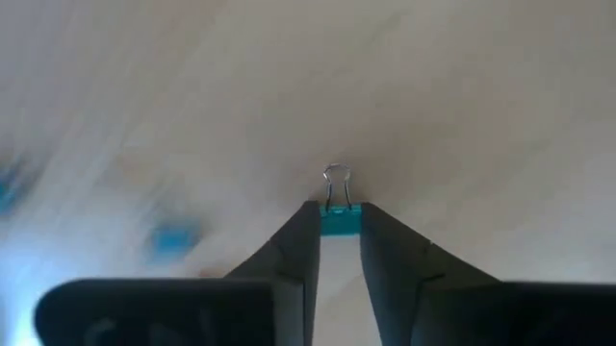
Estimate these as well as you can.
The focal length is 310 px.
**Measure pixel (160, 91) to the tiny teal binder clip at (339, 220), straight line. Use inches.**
Around 2.8 inches.

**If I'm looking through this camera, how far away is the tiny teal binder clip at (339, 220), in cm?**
Around 10.9 centimetres.

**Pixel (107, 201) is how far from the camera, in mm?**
Around 110 millimetres.

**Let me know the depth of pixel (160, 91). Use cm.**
Around 9.7 centimetres.

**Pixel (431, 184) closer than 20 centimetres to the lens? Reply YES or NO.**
YES.

